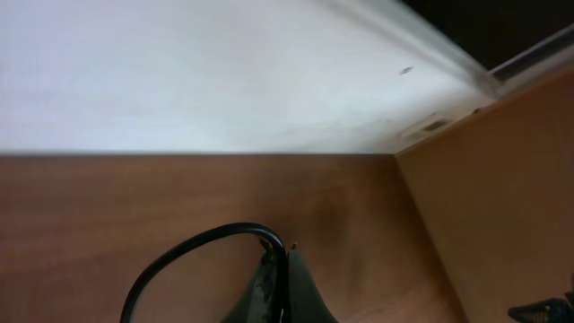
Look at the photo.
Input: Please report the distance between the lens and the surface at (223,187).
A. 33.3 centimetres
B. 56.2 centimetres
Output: B
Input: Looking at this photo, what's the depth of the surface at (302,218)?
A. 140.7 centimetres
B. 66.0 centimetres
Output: B
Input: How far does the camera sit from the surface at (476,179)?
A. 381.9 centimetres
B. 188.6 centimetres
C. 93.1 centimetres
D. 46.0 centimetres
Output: C
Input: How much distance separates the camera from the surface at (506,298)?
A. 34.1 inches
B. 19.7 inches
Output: A
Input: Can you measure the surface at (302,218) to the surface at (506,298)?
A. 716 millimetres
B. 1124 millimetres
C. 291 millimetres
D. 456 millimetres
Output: A
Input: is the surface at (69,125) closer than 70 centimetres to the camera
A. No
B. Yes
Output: B
